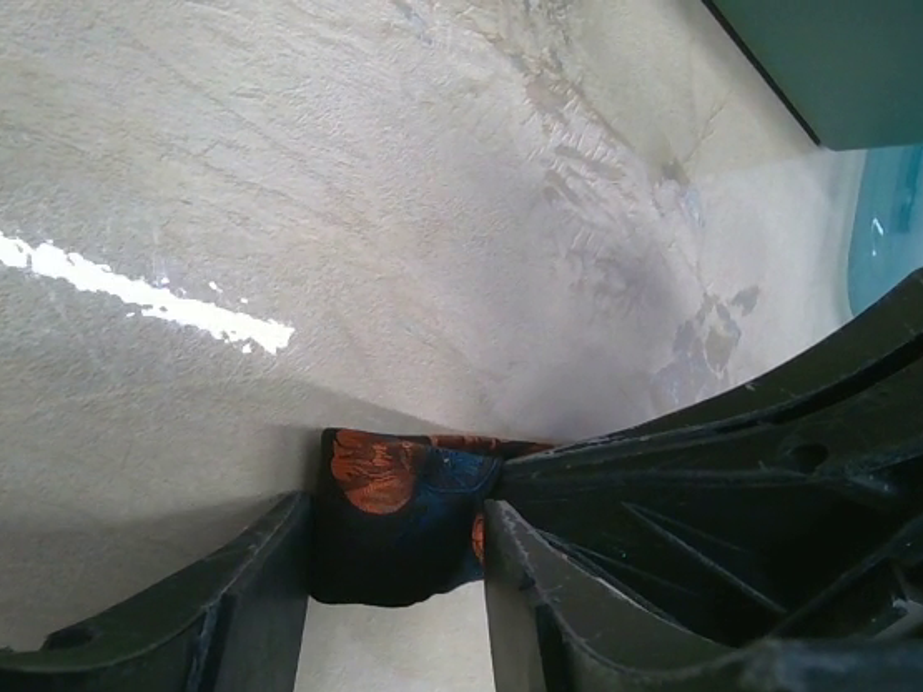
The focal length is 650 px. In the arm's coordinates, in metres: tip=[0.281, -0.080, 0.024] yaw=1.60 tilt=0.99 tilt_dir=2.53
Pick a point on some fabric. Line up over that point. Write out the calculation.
Fabric: pixel (398, 541)
Where the gripper would land: (397, 511)
Error right in the image ≈ 0.000 m
Error up in the image ≈ -0.007 m
Image right, in the arm's axes = (cos(yaw), sin(yaw)) = (cos(1.60), sin(1.60)) = (-0.029, 1.000)
Image up, in the arm's axes = (-sin(yaw), cos(yaw)) = (-1.000, -0.029)
Move = error right × image right + error up × image up = 0.000 × (-0.029, 1.000) + (-0.007) × (-1.000, -0.029) = (0.007, 0.000) m
Target = tip + move = (0.281, -0.080) + (0.007, 0.000) = (0.288, -0.080) m
Distance to move = √(0.007² + 0.000²) = 0.007 m
Lined up before moving (within 0.02 m)? 0.007 < 0.02, so yes
